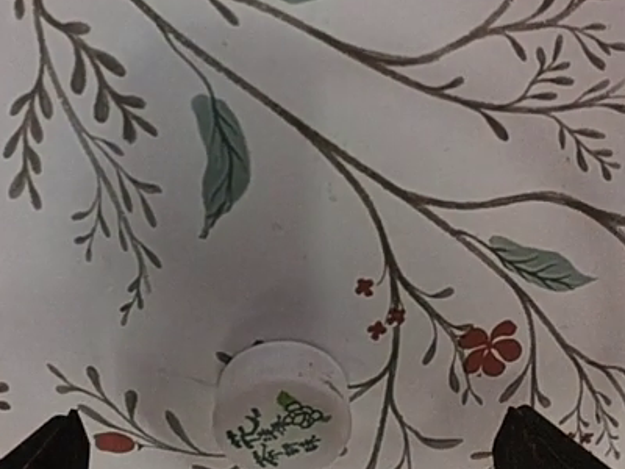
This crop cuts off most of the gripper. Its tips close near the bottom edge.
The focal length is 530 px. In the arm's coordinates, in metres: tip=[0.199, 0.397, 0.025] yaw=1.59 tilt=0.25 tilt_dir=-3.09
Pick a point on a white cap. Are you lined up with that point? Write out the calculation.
White cap: pixel (283, 407)
Going straight down, the gripper lands at: (290, 431)
Gap right in the image ≈ -0.001 m
Gap up in the image ≈ 0.006 m
Image right, in the arm's axes = (cos(yaw), sin(yaw)) = (cos(1.59), sin(1.59)) = (-0.019, 1.000)
Image up, in the arm's axes = (-sin(yaw), cos(yaw)) = (-1.000, -0.019)
Move = gap right × image right + gap up × image up = -0.001 × (-0.019, 1.000) + 0.006 × (-1.000, -0.019) = (-0.006, -0.001) m
Target = tip + move = (0.199, 0.397) + (-0.006, -0.001) = (0.193, 0.396) m
Distance to move = √((-0.006)² + (-0.001)²) = 0.006 m
Lined up (within 0.02 m)? 0.006 < 0.02, so yes
